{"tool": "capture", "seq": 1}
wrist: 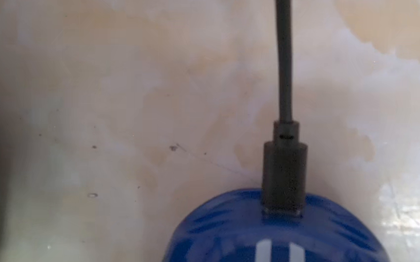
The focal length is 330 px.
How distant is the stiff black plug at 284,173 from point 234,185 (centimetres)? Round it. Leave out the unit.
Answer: 2
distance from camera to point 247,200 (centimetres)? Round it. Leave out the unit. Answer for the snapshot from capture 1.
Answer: 8
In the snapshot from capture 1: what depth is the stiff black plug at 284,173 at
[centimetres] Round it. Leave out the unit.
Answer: 7
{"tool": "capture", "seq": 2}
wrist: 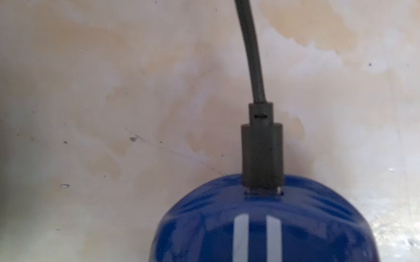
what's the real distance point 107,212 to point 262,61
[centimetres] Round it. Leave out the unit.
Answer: 7
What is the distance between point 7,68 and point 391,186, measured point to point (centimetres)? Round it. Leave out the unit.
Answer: 13
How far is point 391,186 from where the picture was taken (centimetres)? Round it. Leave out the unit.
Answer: 10
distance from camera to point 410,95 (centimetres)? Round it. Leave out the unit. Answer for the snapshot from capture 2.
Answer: 9
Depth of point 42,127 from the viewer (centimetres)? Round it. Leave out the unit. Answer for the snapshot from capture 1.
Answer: 10
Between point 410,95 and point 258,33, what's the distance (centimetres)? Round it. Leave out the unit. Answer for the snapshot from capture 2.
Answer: 5
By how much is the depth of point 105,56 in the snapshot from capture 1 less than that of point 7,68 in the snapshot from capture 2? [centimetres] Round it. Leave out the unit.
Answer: 2
